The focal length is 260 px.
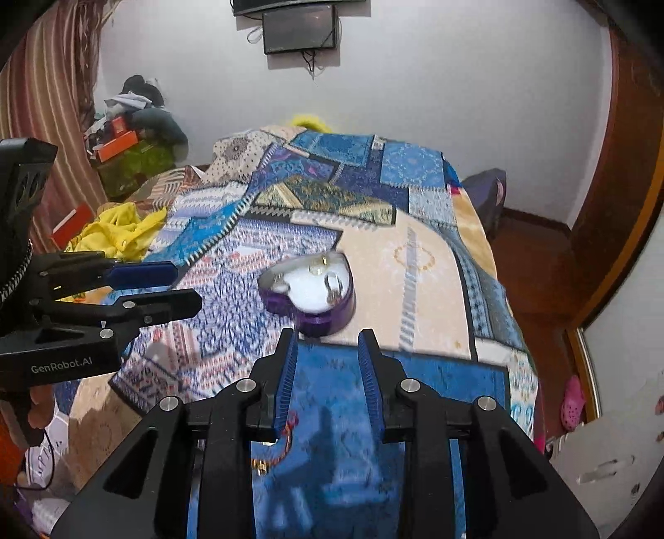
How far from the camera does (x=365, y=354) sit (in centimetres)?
10.3

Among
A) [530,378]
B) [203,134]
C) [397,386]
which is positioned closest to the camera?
[397,386]

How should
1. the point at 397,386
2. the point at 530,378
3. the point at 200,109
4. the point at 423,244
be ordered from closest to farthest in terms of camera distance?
the point at 397,386, the point at 530,378, the point at 423,244, the point at 200,109

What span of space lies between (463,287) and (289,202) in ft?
0.999

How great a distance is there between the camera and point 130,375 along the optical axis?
7.26 inches

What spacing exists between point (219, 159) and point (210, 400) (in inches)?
30.57

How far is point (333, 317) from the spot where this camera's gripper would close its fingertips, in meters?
0.098

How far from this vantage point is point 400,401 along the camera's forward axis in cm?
7.2

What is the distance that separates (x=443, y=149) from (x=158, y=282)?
161.3 centimetres

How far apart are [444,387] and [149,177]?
1561mm

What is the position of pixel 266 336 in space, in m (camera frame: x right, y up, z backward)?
(-0.056, -0.061, -0.244)

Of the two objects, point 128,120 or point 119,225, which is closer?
point 119,225

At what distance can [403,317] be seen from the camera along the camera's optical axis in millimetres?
241

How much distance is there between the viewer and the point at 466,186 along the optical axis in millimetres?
1281

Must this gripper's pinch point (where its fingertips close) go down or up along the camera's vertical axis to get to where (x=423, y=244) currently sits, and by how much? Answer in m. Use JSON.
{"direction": "up", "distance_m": 0.078}

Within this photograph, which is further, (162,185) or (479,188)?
(479,188)

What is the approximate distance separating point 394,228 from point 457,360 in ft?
0.757

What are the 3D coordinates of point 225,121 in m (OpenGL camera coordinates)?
(-0.639, 1.002, -1.382)

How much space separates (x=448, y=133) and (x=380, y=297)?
4.761 feet

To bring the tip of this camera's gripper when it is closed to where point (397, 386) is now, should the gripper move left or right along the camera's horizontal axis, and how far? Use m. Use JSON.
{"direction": "right", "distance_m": 0.023}

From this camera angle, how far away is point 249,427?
0.064 metres

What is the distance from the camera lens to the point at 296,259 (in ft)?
0.958

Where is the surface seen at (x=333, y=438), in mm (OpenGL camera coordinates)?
(8, -119, -160)

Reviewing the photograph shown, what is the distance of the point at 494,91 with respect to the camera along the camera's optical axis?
94.0 cm

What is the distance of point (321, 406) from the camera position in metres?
0.182

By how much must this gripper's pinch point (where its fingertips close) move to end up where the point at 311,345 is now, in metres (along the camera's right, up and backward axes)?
(-0.012, -0.030, -0.102)

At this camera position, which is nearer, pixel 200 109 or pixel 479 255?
pixel 479 255
